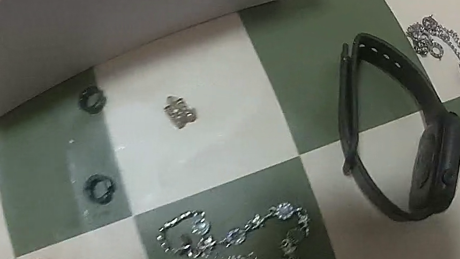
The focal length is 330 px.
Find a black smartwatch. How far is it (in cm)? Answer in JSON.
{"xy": [393, 132], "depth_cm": 13.0}
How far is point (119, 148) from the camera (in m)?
0.145
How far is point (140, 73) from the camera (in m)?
0.147
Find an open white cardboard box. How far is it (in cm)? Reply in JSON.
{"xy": [89, 29], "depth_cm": 12.2}
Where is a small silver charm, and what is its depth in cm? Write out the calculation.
Position in the image: (179, 113)
Opposite edges: (166, 99), (190, 123)
Size in the image = sqrt((190 - 166)^2 + (123 - 99)^2) = 34 px
Physical size: about 1.5 cm
Distance = focal length * physical size / size in the image = 330 * 1.5 / 34 = 14.6 cm
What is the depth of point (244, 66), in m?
0.141
